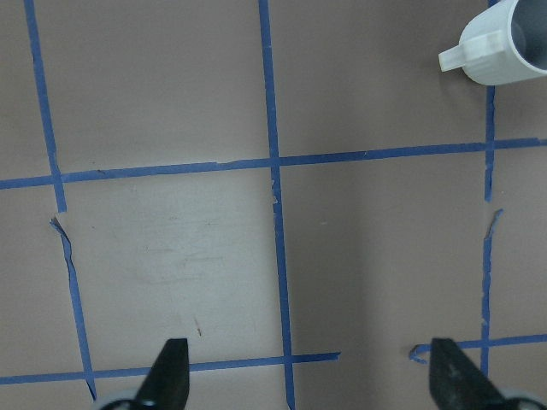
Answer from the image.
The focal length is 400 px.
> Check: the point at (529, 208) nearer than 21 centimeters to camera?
Nope
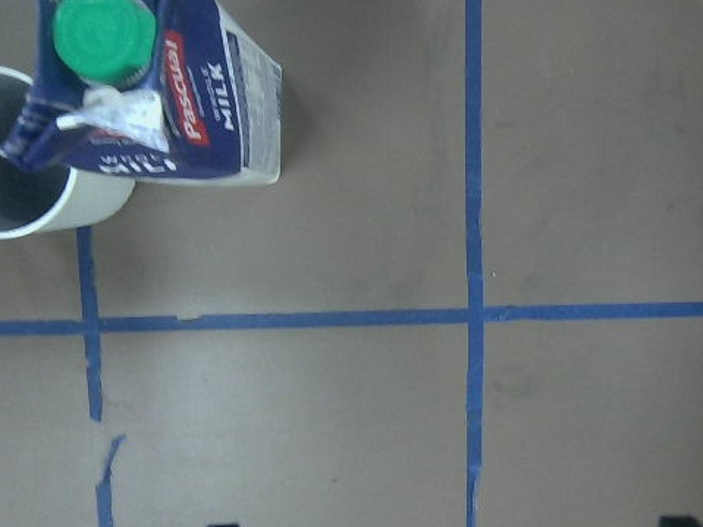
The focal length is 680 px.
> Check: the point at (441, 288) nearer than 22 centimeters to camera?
Nope
